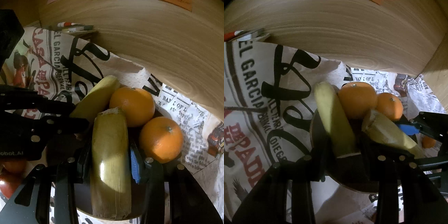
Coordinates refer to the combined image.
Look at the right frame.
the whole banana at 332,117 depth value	12.8 cm
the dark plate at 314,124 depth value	14.9 cm
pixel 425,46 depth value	20.2 cm
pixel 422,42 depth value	19.1 cm
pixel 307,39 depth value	15.3 cm
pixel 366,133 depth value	12.6 cm
